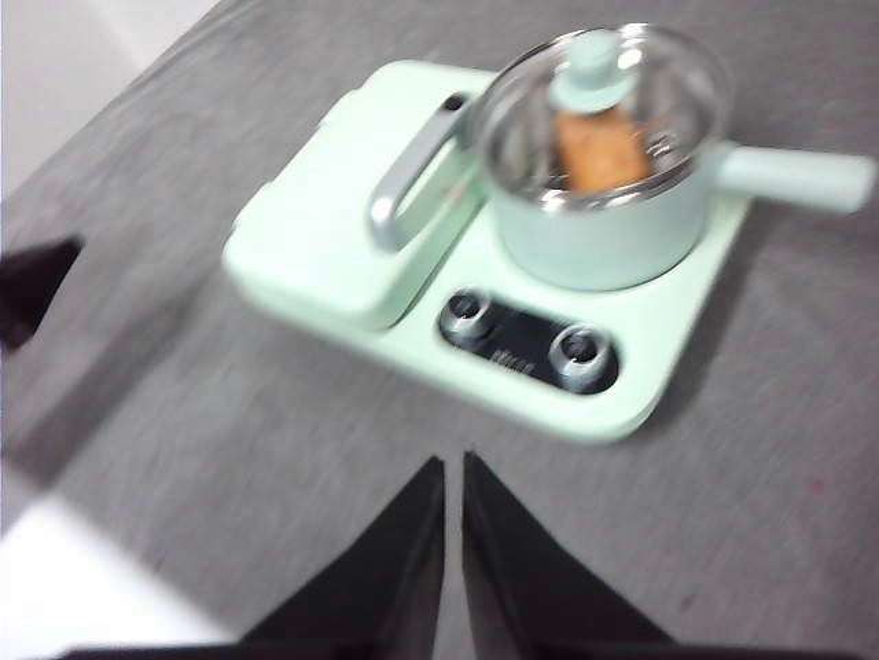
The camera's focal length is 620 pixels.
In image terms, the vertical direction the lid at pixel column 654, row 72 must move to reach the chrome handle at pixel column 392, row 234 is down.
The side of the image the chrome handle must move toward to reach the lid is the right.
